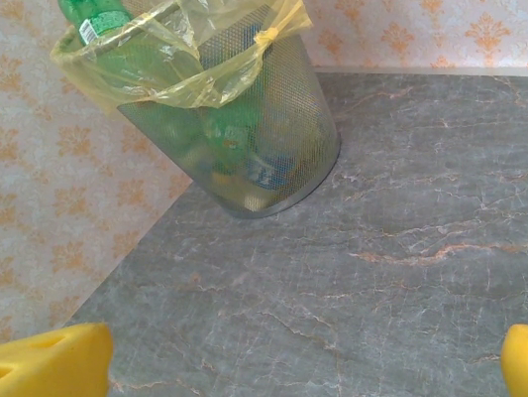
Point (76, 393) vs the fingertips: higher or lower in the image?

Lower

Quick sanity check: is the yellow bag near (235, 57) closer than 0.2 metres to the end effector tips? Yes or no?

No

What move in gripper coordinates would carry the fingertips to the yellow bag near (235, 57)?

Left by 0.066 metres; up by 0.033 metres; forward by 0.304 metres

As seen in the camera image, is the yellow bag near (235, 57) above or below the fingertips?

Above

